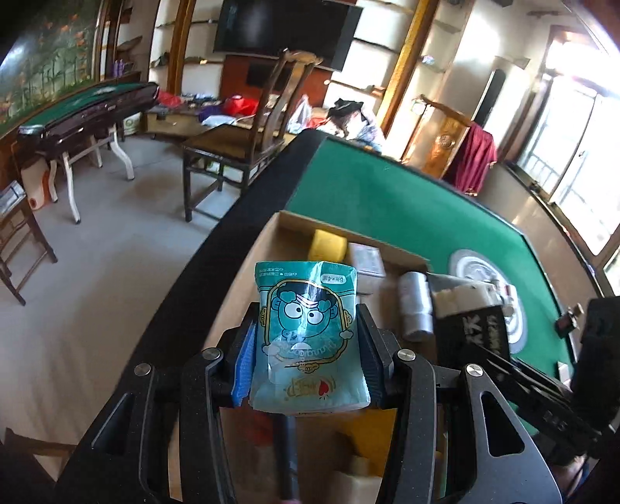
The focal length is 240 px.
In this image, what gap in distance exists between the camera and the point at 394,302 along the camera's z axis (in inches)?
10.63

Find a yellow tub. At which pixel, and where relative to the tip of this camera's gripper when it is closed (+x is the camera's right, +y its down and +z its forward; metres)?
(328, 244), offset (0.022, -0.044, 0.123)

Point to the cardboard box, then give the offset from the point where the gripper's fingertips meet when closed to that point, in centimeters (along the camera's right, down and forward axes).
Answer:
[295, 227], offset (-1.4, -6.6, 15.4)

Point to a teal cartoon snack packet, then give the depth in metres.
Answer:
[306, 341], 0.098 metres

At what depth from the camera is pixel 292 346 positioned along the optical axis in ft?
0.313

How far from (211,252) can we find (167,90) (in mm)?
2765

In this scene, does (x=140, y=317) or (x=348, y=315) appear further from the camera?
(x=140, y=317)

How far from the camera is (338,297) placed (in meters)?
0.114

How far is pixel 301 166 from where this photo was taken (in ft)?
1.470

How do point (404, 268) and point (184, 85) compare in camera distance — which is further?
point (184, 85)

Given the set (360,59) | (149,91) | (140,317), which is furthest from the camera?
(360,59)

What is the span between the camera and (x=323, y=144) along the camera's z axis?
1.913ft

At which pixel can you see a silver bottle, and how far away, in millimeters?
[415,306], 235 millimeters

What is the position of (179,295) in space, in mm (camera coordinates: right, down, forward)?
(-126, 41, 209)

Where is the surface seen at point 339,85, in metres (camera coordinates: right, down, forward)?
(0.292, -1.526, 1.765)

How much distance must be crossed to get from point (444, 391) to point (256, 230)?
269 millimetres

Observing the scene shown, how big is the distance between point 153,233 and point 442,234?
1378mm

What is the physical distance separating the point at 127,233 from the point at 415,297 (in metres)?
1.478

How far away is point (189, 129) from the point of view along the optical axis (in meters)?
1.804

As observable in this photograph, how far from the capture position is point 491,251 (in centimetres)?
45.0

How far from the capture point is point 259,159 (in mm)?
1032

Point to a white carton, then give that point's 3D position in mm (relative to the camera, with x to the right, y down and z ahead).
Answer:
[366,260], at (65, 7, 255)
